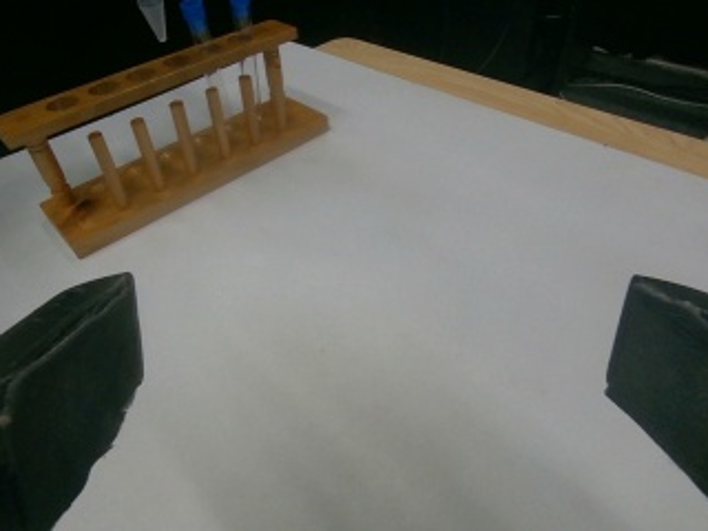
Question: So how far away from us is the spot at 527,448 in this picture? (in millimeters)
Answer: About 227 millimeters.

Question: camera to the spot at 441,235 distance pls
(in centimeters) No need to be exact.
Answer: About 33 centimeters.

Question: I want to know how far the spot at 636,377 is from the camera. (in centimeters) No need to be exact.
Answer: About 9 centimeters.

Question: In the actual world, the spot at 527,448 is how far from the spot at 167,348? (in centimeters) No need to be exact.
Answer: About 20 centimeters.

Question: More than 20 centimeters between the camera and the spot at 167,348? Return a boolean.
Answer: True

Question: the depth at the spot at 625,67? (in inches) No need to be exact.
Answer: About 75 inches.

